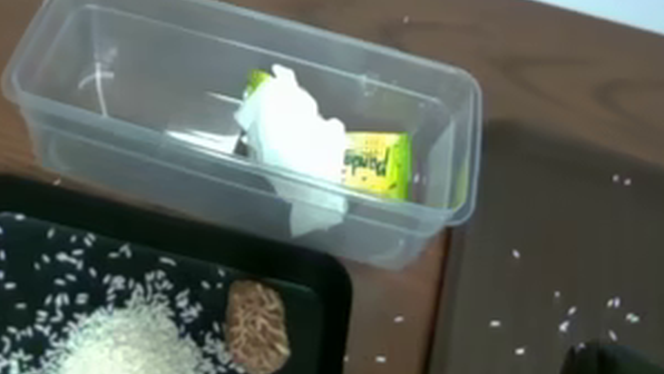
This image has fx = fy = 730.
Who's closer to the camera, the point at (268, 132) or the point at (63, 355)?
The point at (63, 355).

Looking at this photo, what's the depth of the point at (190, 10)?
52.7 cm.

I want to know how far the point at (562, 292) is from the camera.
57.0 cm.

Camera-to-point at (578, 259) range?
58.9 cm.

